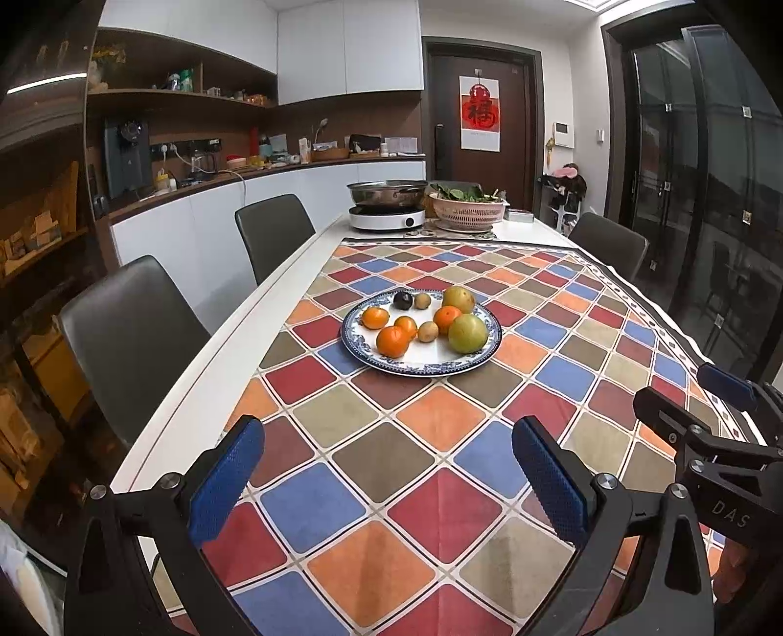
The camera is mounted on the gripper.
[request] Tell me the width of the orange at (392, 341) in the real world. Answer in a sentence.
[reply] Measured across, the orange at (392, 341) comes to 38 millimeters.
[request] i need the depth for the orange at (392, 341)
Answer in a sentence.
[reply] The orange at (392, 341) sits 352 millimeters from the camera.
[request] Distance of the blue-rimmed plate from the lens? Answer in a sentence.
[reply] The blue-rimmed plate appears at a camera distance of 362 millimeters.
